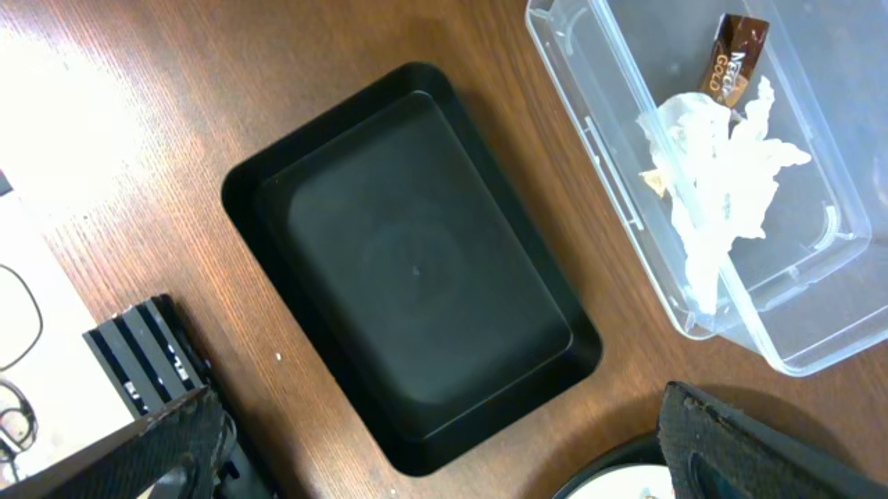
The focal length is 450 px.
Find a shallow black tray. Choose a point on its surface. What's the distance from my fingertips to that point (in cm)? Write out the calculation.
Where the fingertips would meet: pixel (441, 410), depth ≈ 9.5 cm
Shallow black tray: pixel (378, 215), depth ≈ 36.5 cm
Forward = object depth − fingertip depth = 36.5 − 9.5 = 27.0 cm
Right of the fingertips ≈ -5.4 cm
Down from the fingertips ≈ -6.2 cm
Total distance = √(forward² + right² + down²) = √(27.0² + (-5.4)² + (-6.2)²) = 28.2 cm
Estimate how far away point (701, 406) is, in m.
0.081
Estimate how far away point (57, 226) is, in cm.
35.2
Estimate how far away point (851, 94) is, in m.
0.358
